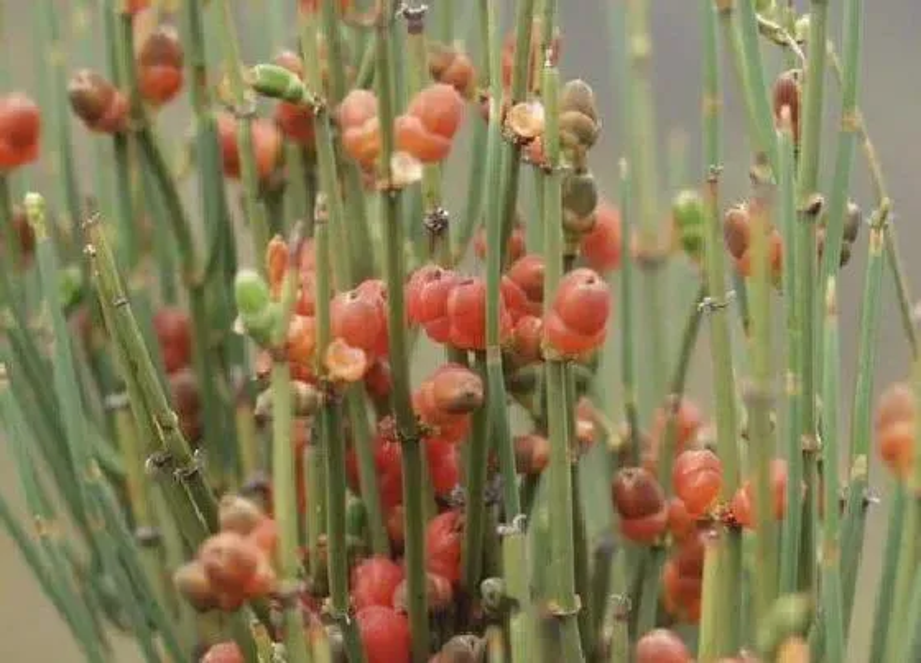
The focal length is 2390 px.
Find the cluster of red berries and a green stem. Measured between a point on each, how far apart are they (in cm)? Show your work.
Cluster of red berries: pixel (408, 127), depth ≈ 22.8 cm
Green stem: pixel (864, 407), depth ≈ 22.2 cm
Offset across the image ≈ 5.0 cm
Depth offset = 22.8 - 22.2 = 0.6 cm
Distance = √(offset across the image² + depth offset²) = √(5.0² + 0.6²) = 5.0 cm
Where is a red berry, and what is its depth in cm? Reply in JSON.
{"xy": [431, 300], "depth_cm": 22.5}
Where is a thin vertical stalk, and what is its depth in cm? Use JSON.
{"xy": [558, 390], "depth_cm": 21.5}
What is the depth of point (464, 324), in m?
0.22
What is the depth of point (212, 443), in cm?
27.0
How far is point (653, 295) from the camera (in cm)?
29.2
